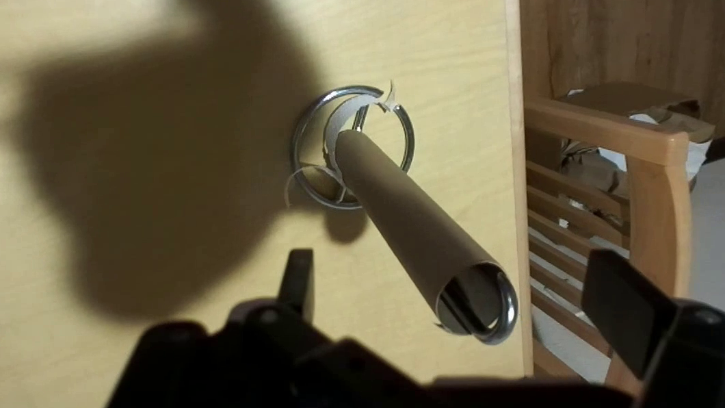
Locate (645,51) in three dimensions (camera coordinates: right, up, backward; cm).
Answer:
(88.5, 47.9, -159.8)

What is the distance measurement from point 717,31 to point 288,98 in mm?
1743

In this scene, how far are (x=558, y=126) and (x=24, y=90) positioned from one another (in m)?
0.598

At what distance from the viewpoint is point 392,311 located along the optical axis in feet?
2.116

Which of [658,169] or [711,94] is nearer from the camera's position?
[658,169]

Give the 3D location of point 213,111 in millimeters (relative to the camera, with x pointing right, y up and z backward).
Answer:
(-143, 88, -480)

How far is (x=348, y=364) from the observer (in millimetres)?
91

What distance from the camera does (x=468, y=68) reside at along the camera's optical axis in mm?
542

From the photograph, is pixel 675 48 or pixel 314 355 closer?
pixel 314 355

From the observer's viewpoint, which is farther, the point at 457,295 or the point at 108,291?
the point at 108,291

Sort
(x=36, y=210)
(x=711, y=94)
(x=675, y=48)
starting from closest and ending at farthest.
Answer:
(x=36, y=210) → (x=675, y=48) → (x=711, y=94)

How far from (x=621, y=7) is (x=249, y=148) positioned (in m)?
1.439

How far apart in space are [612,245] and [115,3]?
0.688 metres

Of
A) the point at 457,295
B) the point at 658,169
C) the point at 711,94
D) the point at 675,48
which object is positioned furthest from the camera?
the point at 711,94

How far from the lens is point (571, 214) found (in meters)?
0.747

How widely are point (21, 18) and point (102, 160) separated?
13.1 cm

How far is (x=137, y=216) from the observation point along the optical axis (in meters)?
0.497

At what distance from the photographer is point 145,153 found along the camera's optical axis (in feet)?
1.561

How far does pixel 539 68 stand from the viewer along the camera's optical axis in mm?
1502

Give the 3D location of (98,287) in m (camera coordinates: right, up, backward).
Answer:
(-0.274, -0.087, -0.514)

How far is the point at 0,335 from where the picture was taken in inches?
19.81

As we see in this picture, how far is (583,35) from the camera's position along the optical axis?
150.9 centimetres

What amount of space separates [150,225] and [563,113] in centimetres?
51.7
